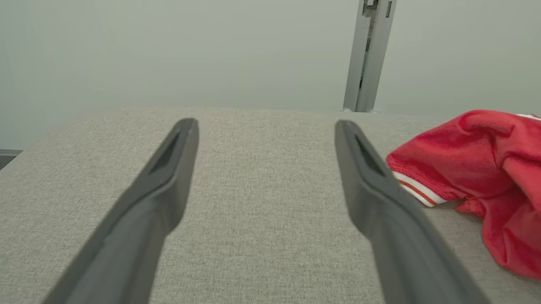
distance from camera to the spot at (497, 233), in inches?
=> Close to 11.6 inches.
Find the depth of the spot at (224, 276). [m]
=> The camera is 0.264 meters from the spot at (224, 276).
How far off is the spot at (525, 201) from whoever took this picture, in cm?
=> 28.9 centimeters, roughly.
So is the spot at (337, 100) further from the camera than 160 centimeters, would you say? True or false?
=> false
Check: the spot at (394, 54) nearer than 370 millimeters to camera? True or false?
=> false
